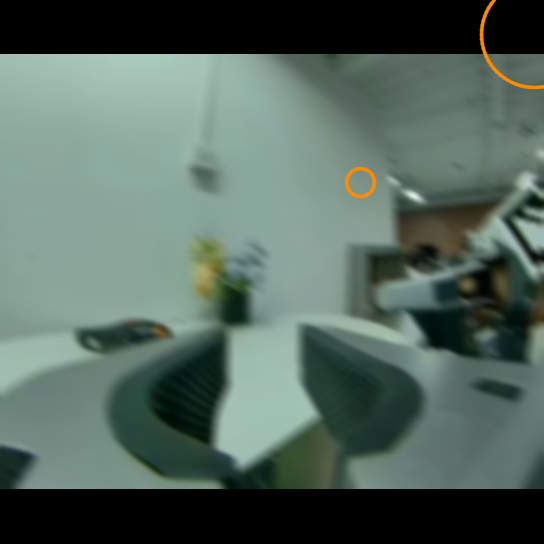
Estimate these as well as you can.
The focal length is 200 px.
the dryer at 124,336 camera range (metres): 0.406
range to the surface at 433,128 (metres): 1.967
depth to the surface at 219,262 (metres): 0.585
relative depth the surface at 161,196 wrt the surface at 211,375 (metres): 0.506
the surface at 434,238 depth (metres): 4.347
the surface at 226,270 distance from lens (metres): 0.599
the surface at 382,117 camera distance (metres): 1.932
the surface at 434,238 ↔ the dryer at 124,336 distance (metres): 5.967
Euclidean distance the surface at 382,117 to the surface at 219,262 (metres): 2.782
